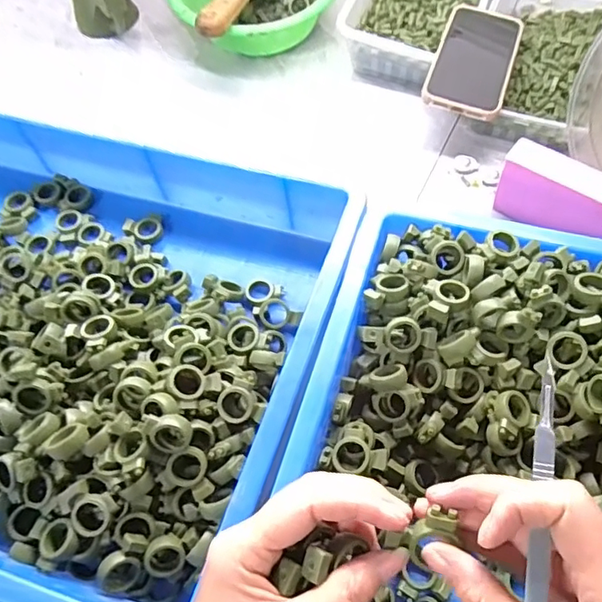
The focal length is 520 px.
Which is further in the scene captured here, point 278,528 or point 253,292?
point 253,292

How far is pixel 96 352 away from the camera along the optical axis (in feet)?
1.392

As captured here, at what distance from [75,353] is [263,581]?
0.274 m

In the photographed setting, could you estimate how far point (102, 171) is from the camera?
1.839 feet

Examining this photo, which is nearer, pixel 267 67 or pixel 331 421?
pixel 331 421

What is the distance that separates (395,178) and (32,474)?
487 mm

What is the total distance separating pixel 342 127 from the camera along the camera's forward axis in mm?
654

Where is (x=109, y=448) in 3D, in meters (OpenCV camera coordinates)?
(-0.131, 0.103, 0.369)

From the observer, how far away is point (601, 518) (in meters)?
0.195

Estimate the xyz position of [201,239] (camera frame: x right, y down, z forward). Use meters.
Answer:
(-0.097, -0.060, 0.536)

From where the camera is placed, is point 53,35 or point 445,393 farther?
point 53,35

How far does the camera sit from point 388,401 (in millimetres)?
390

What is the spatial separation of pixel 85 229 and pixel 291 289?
0.710 ft

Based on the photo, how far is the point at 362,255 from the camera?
417mm

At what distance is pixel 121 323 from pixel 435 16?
19.38 inches

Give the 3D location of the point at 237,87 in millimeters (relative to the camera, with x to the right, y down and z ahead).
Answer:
(-74, -252, 651)

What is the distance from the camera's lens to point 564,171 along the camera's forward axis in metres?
0.451

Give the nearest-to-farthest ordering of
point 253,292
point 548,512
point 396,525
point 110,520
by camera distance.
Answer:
point 548,512 < point 396,525 < point 110,520 < point 253,292

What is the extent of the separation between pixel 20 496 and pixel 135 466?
10.1cm

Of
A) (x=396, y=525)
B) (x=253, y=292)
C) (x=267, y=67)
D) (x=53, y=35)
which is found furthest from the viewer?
(x=53, y=35)

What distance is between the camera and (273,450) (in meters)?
0.344

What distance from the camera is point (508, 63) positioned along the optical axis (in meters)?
0.540

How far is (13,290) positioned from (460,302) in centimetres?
39.7
